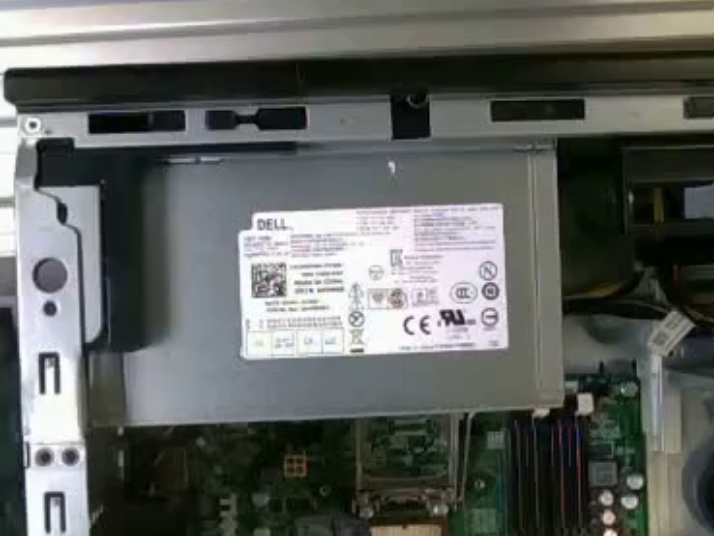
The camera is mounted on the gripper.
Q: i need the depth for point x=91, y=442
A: 8.1 in
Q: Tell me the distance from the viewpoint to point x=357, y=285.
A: 8.8 in
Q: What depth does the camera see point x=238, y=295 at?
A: 8.7 in
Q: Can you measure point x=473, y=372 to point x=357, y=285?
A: 1.7 in
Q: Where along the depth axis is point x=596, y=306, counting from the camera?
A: 15.0 in
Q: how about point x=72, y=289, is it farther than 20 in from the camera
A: Nope
